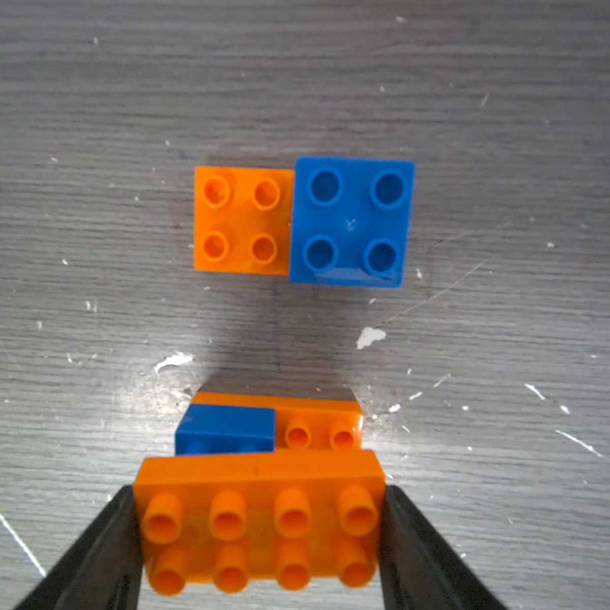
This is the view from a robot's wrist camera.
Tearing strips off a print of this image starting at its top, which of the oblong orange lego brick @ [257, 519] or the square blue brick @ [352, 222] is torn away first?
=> the square blue brick
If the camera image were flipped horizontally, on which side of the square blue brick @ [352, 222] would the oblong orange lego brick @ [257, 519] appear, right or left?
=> right
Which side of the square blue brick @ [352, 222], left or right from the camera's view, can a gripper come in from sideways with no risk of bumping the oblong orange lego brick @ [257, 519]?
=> right
